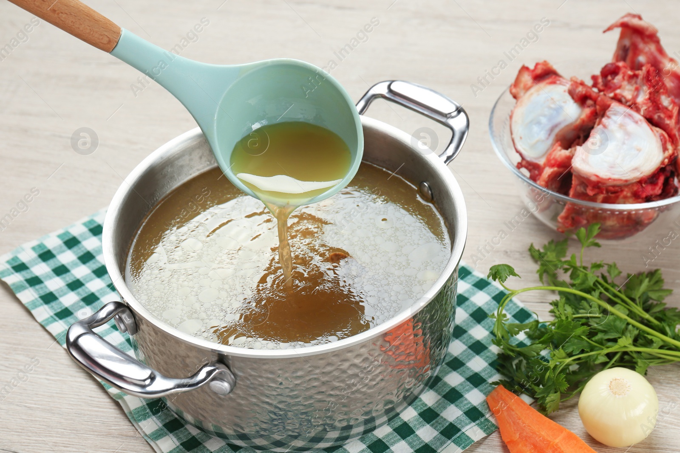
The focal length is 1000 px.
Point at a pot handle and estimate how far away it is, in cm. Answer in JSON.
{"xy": [131, 367], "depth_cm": 61.9}
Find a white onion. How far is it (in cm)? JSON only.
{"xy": [618, 407], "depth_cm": 69.1}
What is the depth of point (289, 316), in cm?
70.2
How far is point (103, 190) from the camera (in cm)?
90.9
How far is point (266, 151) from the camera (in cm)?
73.2
